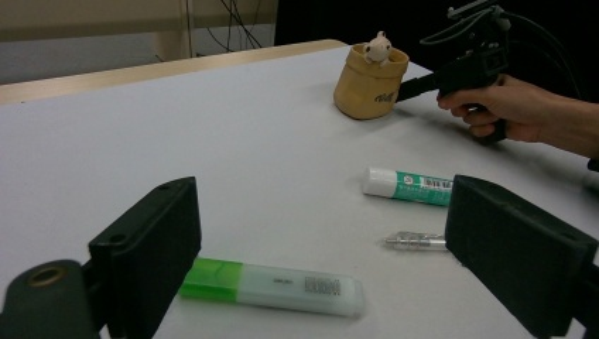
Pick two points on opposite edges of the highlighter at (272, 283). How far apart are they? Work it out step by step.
Actual size ≈ 2.3 cm
Edges: (270, 305), (275, 267)
Apparent size = √((275 − 270)² + (305 − 267)²) = 38 px
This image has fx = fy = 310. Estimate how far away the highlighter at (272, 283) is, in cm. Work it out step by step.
Distance from the camera = focal length × actual size ÷ apparent size = 310 × 2.3 ÷ 38 = 18.8 cm
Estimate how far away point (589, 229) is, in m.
0.301
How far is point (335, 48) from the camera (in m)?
0.619
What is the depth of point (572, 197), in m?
0.338
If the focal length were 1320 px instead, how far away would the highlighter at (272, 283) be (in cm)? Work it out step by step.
Distance from the camera = focal length × actual size ÷ apparent size = 1320 × 2.3 ÷ 38 = 79.9 cm
